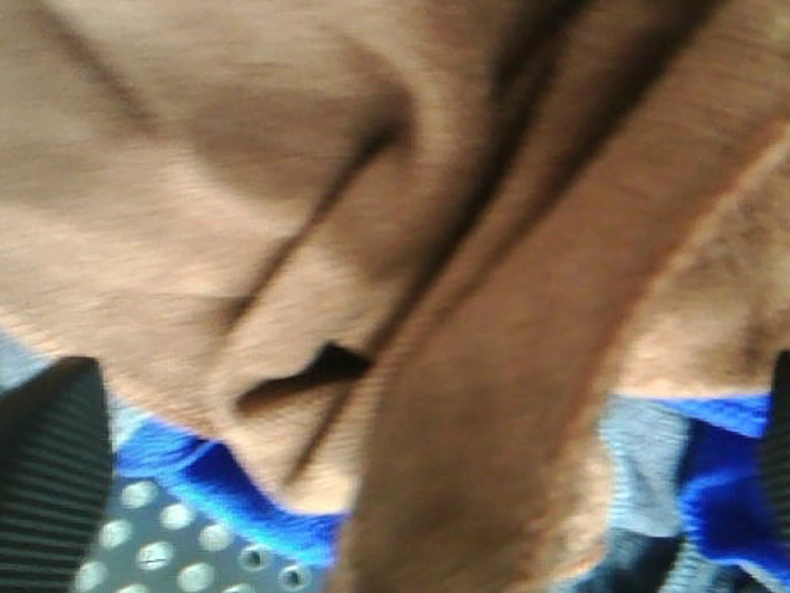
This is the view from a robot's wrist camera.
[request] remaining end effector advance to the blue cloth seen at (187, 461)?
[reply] 2.5 inches.
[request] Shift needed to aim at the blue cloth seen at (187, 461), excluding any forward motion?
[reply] 2.3 inches left / 2.2 inches down.
